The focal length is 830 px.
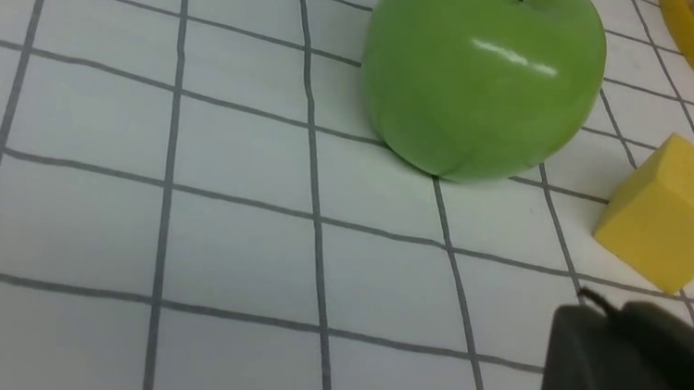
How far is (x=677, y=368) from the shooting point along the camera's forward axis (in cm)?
10.2

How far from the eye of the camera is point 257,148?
26.0cm

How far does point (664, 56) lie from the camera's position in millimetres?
417

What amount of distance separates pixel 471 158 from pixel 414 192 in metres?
0.02

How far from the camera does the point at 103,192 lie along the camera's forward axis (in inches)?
8.86

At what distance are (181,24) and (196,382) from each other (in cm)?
13.3

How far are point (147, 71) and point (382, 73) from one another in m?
0.07

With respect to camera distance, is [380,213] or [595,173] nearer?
[380,213]

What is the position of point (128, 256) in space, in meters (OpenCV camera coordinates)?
(-0.057, 0.016, 0.216)

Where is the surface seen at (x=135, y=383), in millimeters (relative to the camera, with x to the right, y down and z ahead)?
(-49, 44, 195)

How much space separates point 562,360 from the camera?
0.11 meters

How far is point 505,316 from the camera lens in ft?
0.85

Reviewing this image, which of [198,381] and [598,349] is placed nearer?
[598,349]

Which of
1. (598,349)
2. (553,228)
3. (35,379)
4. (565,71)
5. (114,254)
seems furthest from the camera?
(553,228)

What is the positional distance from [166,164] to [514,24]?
109mm

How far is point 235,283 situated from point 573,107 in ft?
0.38

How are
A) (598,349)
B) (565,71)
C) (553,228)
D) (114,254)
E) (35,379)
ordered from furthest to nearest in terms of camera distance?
(553,228)
(565,71)
(114,254)
(35,379)
(598,349)

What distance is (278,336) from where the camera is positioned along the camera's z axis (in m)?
0.22

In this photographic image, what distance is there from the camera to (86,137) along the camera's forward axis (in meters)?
0.23

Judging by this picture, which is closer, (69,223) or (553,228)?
(69,223)

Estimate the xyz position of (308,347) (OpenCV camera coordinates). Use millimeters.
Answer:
(-10, 40, 222)

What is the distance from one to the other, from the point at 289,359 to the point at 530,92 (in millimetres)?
104

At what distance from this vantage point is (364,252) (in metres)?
0.25
